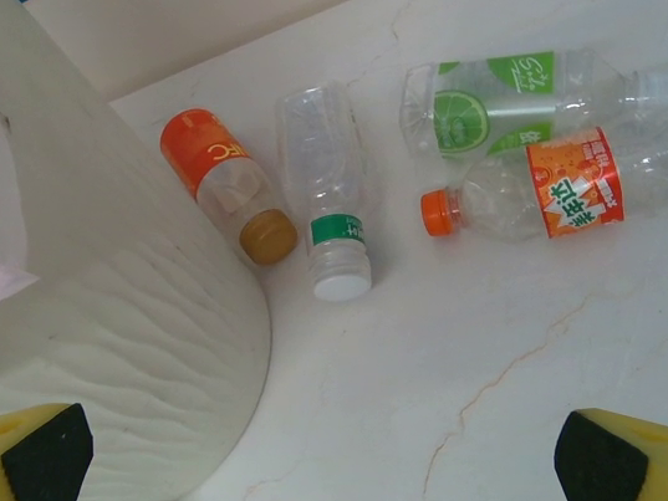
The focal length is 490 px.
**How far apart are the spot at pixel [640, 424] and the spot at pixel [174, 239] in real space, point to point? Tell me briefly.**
Estimated: 22.2 centimetres.

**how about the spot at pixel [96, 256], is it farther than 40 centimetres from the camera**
no

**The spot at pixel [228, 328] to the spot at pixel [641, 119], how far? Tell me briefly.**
Approximately 27.2 centimetres.

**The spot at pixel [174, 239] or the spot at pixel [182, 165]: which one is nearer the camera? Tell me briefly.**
I'd say the spot at pixel [174, 239].

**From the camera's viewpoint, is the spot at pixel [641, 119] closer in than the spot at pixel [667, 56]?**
yes

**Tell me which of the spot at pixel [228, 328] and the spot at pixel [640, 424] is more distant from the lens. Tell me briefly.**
My answer is the spot at pixel [228, 328].

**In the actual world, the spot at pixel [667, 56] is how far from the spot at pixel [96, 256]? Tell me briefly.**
Roughly 39.2 centimetres.

